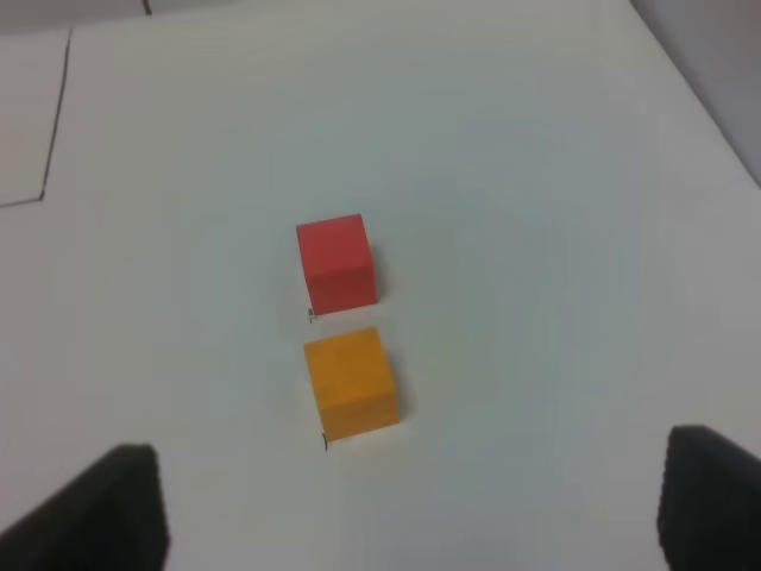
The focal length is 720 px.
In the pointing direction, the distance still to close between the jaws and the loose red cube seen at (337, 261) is 11.5 inches.
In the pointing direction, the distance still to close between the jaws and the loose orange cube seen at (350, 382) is 8.9 inches.
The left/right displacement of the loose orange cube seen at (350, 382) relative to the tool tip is 0.5 inches left.
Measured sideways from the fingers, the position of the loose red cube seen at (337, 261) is 0.8 inches left.
